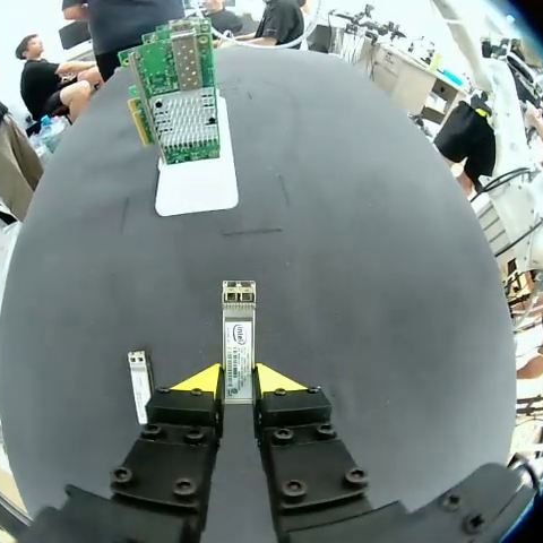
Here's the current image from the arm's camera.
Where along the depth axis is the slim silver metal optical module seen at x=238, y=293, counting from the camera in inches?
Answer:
4.2 inches.
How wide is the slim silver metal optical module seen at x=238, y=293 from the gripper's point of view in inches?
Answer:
0.6 inches.
